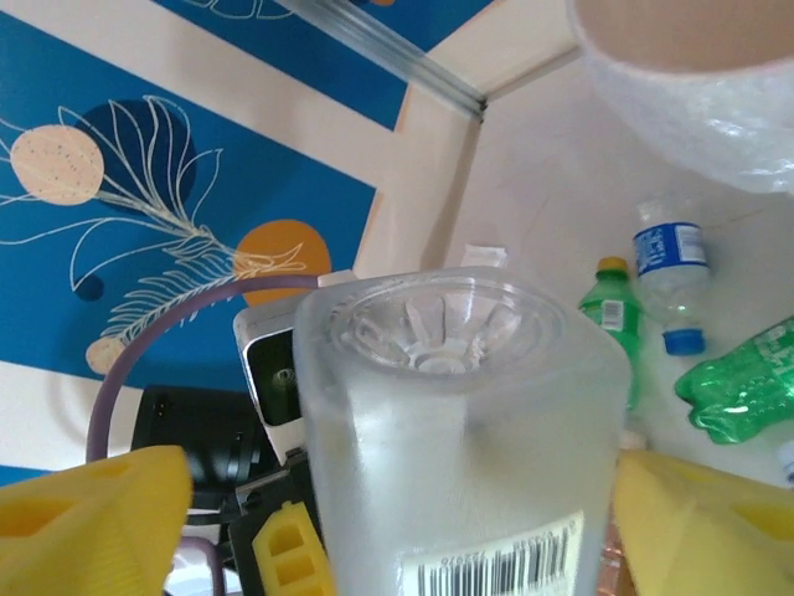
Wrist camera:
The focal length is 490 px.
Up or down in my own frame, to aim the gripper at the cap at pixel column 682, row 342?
down
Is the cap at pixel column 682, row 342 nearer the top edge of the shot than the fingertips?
yes
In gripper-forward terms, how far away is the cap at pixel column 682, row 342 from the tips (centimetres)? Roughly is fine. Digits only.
28
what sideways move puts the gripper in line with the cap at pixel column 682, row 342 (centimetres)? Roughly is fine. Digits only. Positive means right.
+24
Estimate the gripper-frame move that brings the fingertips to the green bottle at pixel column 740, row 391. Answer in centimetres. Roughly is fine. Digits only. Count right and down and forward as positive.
(+24, +14, +21)
